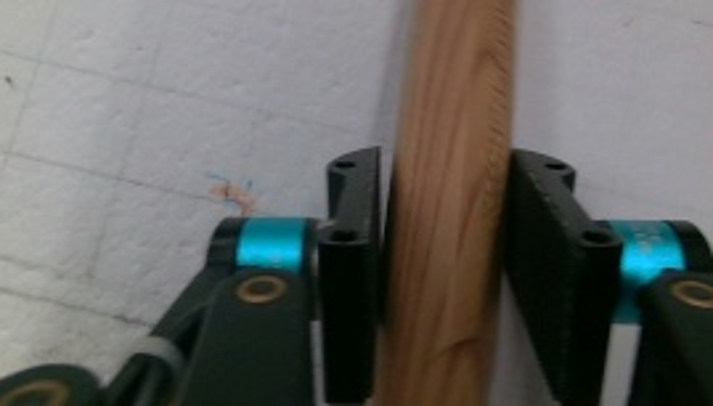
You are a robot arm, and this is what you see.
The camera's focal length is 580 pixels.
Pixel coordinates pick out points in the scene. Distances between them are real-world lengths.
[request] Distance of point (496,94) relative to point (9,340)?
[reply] roughly 10.3 cm
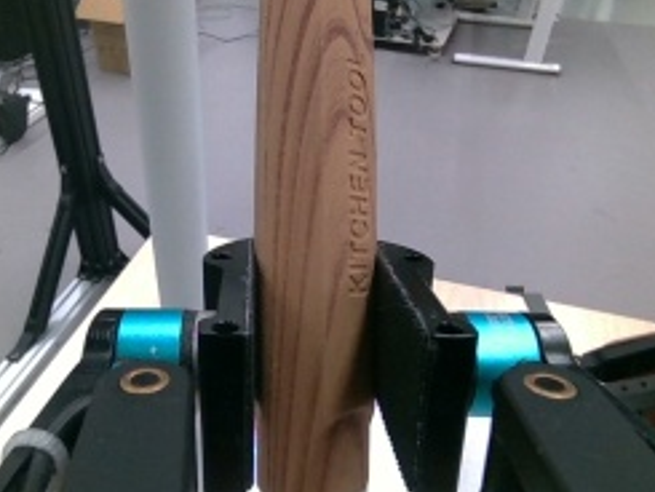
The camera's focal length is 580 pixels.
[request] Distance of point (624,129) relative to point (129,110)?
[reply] roughly 202.9 cm
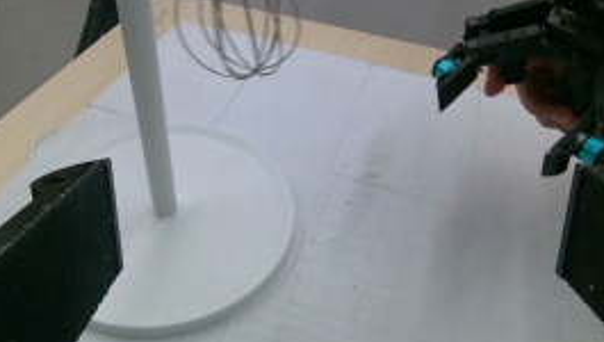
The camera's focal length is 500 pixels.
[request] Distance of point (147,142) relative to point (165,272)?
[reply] roughly 9.4 cm
